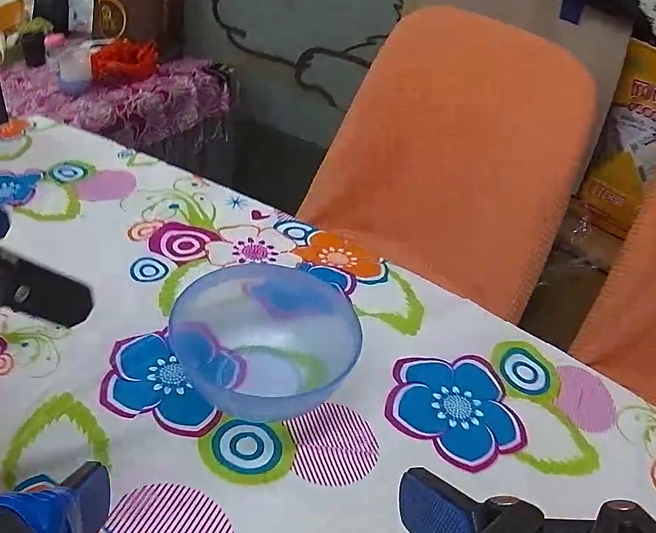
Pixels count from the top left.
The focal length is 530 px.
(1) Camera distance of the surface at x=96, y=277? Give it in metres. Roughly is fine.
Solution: Approx. 0.35 metres.
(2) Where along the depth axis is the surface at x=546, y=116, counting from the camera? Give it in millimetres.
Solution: Approx. 688 millimetres.
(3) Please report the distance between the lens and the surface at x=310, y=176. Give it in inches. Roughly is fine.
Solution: Approx. 64 inches.
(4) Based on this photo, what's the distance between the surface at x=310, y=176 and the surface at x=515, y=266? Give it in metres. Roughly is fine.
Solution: Approx. 0.99 metres.
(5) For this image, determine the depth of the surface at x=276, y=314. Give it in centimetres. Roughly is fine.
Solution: Approx. 33 centimetres.
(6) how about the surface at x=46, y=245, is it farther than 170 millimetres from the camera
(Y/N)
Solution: Y.
